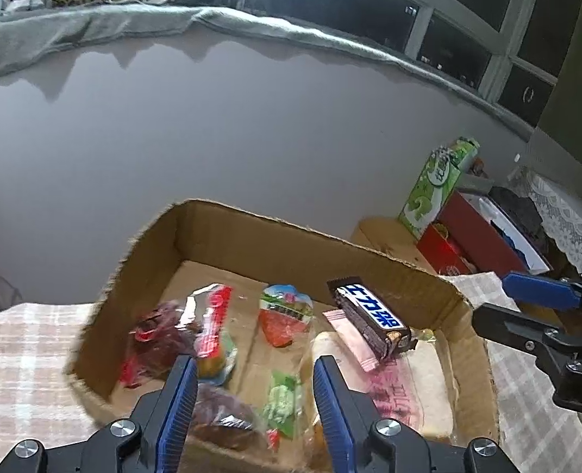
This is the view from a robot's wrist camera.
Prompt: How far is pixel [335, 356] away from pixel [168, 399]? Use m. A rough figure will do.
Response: 0.14 m

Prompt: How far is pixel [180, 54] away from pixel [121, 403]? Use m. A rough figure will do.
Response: 0.53 m

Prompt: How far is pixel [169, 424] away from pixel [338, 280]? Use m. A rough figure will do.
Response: 0.19 m

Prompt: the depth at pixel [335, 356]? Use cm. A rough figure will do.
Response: 20 cm

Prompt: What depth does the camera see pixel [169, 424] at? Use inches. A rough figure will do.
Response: 3 in

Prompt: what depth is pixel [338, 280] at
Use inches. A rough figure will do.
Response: 10 in

